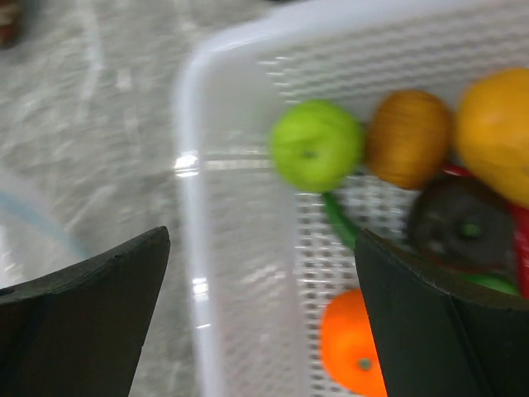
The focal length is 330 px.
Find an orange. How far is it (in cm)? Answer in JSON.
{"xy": [493, 115], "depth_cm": 18.4}
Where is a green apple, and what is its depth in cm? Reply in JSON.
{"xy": [316, 142], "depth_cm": 20.6}
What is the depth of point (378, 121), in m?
0.218
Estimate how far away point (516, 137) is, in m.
0.176
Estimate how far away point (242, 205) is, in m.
0.232
